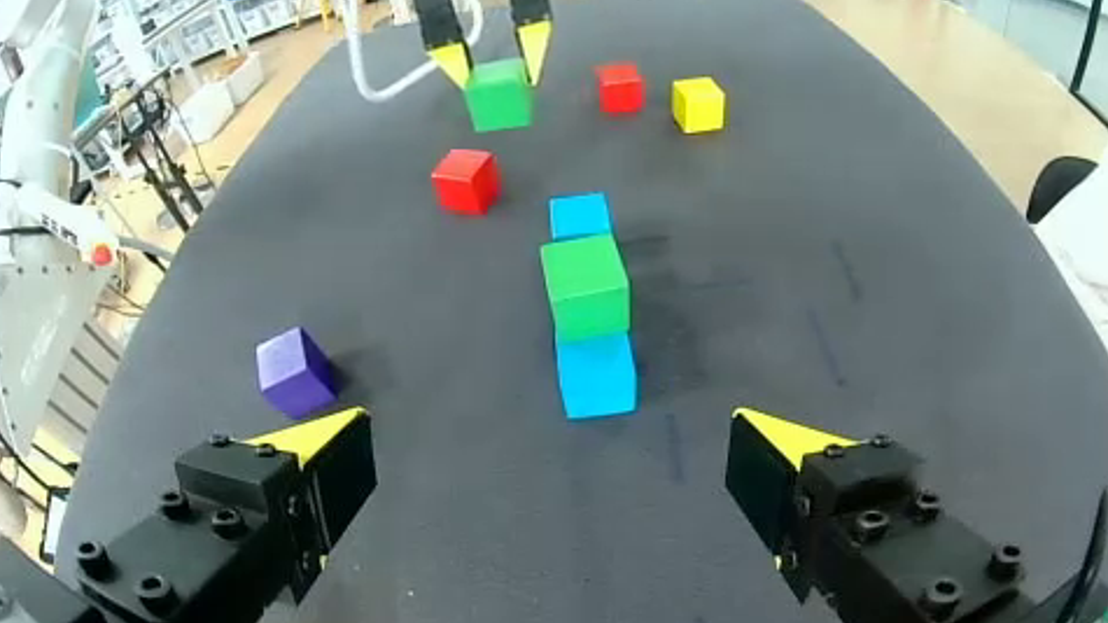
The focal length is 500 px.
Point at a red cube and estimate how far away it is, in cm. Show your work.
Location: (467, 180)
Endpoints: (435, 182), (498, 182)
Apparent span = 498 − 435 = 63 px
Physical span ≈ 4.0 cm
Depth = focal length × physical span / apparent span = 500 × 4.0 / 63 = 31.7 cm
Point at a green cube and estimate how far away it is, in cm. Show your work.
Location: (586, 278)
Endpoints: (578, 238), (597, 336)
Apparent span = √((597 − 578)² + (336 − 238)²) = 100 px
Physical span ≈ 4.0 cm
Depth = focal length × physical span / apparent span = 500 × 4.0 / 100 = 20.0 cm
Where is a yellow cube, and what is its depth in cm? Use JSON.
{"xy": [696, 96], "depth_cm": 33.3}
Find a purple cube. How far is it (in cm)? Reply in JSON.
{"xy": [297, 376], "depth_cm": 20.1}
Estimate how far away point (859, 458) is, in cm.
6.4
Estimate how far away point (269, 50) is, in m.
3.324
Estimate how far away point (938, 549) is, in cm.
4.3
